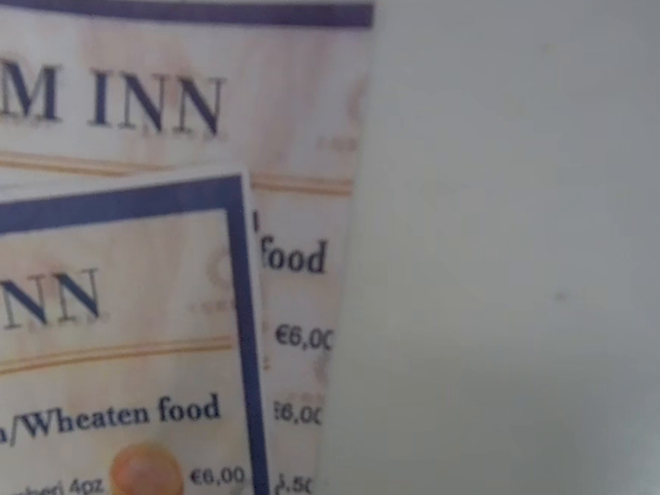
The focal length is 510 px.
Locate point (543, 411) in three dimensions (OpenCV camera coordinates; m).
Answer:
(0.029, 0.022, 0.077)

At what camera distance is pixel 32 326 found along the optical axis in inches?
2.69

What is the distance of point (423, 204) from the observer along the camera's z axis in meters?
0.077

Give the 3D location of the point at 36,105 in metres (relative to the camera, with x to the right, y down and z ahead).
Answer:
(-0.040, -0.018, 0.066)

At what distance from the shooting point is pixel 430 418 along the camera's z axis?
81 millimetres

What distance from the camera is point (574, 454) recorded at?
7.7cm

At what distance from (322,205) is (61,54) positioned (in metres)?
0.041

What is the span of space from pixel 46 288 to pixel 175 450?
0.033 meters

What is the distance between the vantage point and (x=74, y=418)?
2.88 inches

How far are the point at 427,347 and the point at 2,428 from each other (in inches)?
2.64

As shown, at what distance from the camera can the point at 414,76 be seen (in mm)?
75

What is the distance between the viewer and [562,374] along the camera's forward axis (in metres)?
0.076

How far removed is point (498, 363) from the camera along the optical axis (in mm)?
78

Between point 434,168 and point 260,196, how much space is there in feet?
0.079

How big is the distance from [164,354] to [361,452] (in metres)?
0.036

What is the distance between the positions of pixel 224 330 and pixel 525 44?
53mm

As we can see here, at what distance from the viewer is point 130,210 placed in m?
0.071

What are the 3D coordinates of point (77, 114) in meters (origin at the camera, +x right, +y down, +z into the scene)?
(-0.035, -0.017, 0.068)
